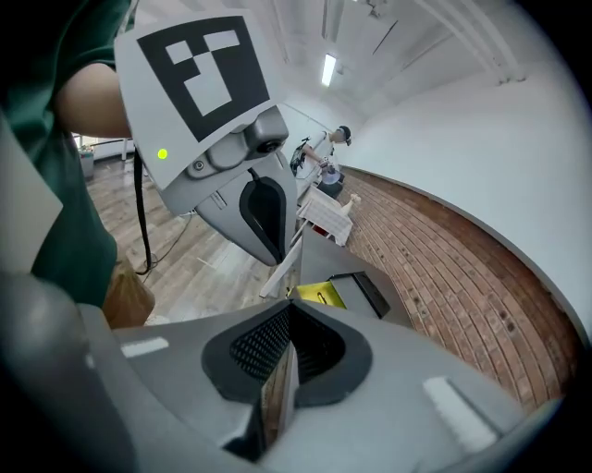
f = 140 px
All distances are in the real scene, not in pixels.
The estimated distance from point (232, 233) to point (338, 157) is 4.24 m.
The estimated distance from point (368, 296) to point (376, 223) is 1.19 m.
The estimated distance from point (388, 216) to point (250, 292) is 1.50 m.
In this photo, of point (368, 296) and point (204, 235), the more distant one is point (204, 235).
The picture puts point (388, 216) at a depth of 1.29 m.
In the comparison between point (250, 292) and point (338, 157), the closer to the camera is point (250, 292).
The estimated depth of point (376, 223) from the camera is 1.42 m.
